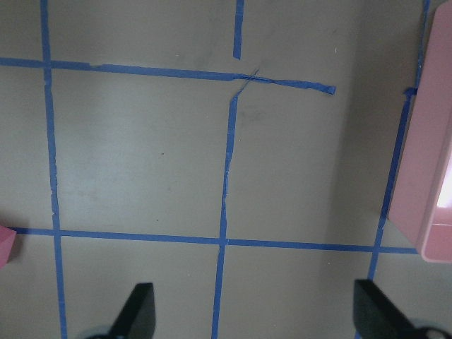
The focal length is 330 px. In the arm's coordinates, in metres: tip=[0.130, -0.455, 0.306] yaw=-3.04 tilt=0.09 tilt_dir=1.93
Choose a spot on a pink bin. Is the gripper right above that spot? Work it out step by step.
Pink bin: pixel (421, 204)
Going straight down, the gripper lands at: (232, 169)
Gap right in the image ≈ 0.232 m
Gap up in the image ≈ -0.038 m
Image right, in the arm's axes = (cos(yaw), sin(yaw)) = (cos(-3.04), sin(-3.04)) = (-0.995, -0.101)
Image up, in the arm's axes = (-sin(yaw), cos(yaw)) = (0.101, -0.995)
Move = gap right × image right + gap up × image up = 0.232 × (-0.995, -0.101) + (-0.038) × (0.101, -0.995) = (-0.235, 0.014) m
New position = tip + move = (0.130, -0.455) + (-0.235, 0.014) = (-0.105, -0.441) m
Distance to move = √((-0.235)² + 0.014²) = 0.235 m
Lined up (within 0.02 m)? 0.235 ≥ 0.02, so no
